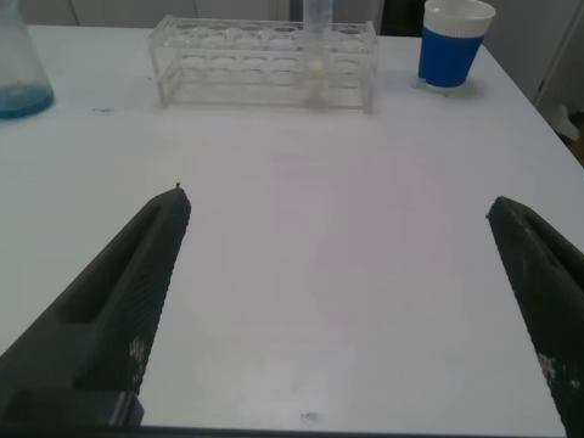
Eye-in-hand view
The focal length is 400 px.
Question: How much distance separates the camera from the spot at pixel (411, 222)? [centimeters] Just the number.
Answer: 31.6

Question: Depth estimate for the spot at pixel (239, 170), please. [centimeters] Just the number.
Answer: 36.3

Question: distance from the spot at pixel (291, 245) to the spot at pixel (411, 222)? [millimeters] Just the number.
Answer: 100

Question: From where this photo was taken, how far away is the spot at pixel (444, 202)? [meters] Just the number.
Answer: 0.333

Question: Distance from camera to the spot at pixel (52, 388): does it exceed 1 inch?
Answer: Yes

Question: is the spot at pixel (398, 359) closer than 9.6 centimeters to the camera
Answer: No

